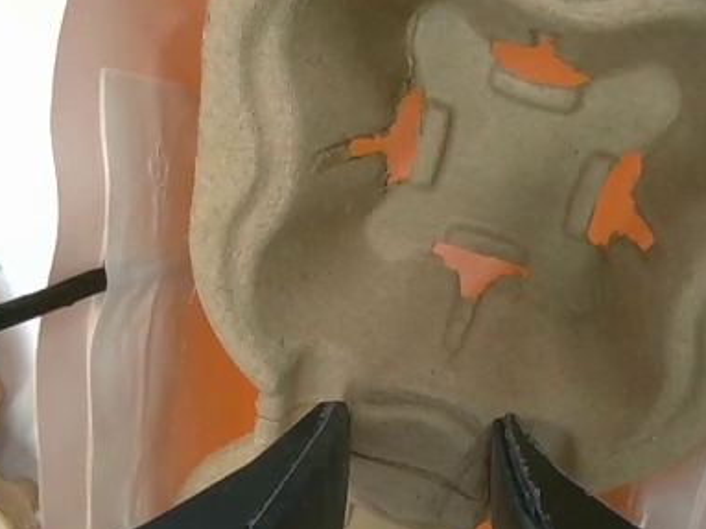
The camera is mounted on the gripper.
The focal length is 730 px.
camera depth of the spot at pixel [472, 238]: 6.5in.
viewer distance to the spot at pixel [100, 380]: 5.4in.
distance camera to the spot at pixel [456, 258]: 6.6in.
depth of the spot at pixel [470, 47]: 5.9in.
camera depth of the spot at pixel [411, 187]: 6.5in.
